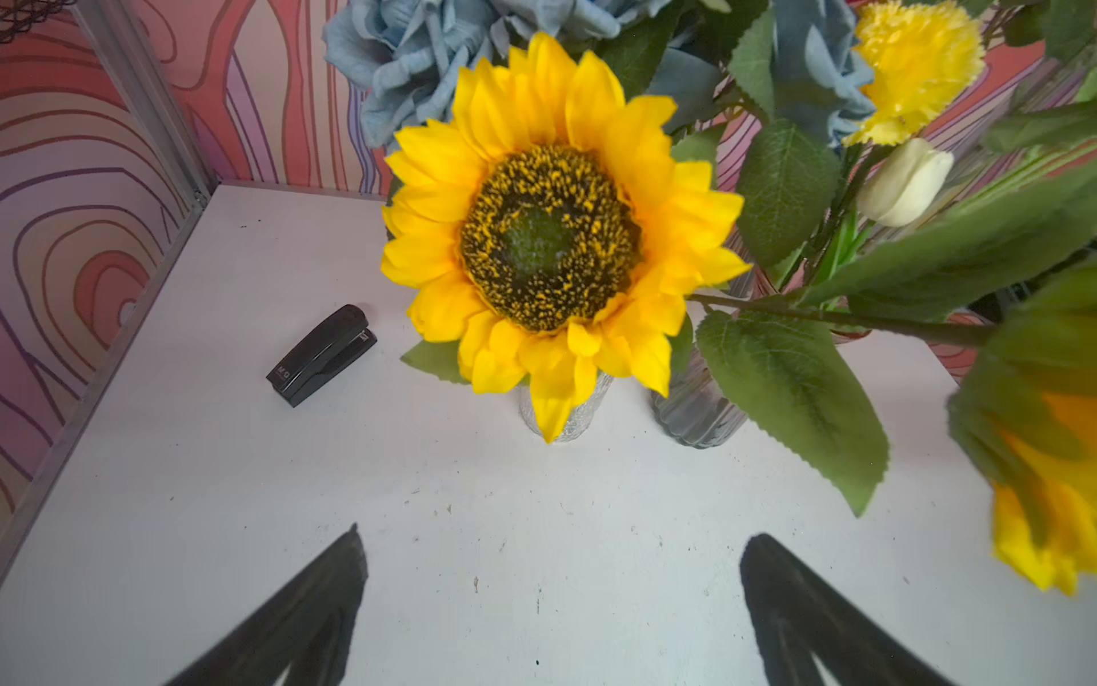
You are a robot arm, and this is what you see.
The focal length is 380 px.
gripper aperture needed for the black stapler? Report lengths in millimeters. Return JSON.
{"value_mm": 46}
